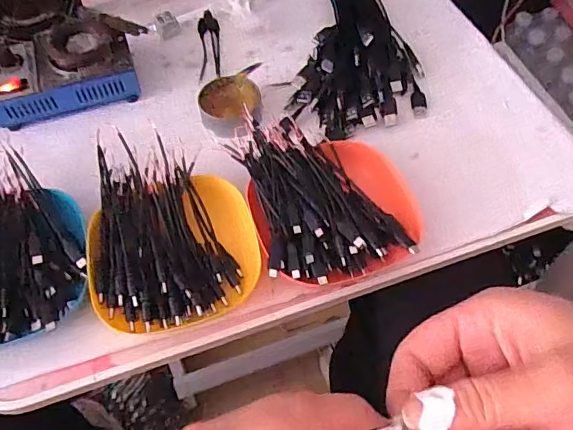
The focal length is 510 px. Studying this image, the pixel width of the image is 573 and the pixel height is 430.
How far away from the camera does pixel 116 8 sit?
0.641 meters

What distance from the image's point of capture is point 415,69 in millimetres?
565

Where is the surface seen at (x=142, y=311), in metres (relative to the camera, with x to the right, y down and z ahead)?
(-0.112, 0.076, 0.400)

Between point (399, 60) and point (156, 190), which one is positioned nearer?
point (156, 190)

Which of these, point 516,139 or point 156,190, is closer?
point 156,190

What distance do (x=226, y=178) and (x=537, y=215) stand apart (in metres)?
0.282

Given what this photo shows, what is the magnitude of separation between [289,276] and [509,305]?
0.211m

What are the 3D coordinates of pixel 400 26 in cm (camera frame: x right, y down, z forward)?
(13.6, -22.3, 60.4)

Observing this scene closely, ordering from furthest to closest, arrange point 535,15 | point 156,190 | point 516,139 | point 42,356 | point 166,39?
point 535,15 > point 166,39 > point 516,139 > point 156,190 > point 42,356

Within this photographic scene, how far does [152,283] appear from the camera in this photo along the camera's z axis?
410 millimetres

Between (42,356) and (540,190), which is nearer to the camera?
(42,356)

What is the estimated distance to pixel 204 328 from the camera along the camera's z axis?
411 millimetres

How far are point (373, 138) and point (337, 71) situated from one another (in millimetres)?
82

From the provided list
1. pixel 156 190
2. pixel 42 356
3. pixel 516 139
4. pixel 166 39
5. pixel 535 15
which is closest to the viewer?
pixel 42 356

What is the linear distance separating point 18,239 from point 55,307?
0.243 feet

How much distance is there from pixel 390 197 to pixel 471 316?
0.241 m

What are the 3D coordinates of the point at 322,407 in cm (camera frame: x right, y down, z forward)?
(1.4, 7.5, 19.9)

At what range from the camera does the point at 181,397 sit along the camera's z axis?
2.699ft

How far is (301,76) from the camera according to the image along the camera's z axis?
1.793 feet

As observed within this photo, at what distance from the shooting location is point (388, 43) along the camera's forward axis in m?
0.568

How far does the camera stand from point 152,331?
0.401 m

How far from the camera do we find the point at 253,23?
1.930 ft

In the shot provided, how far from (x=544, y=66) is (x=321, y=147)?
28.81 inches
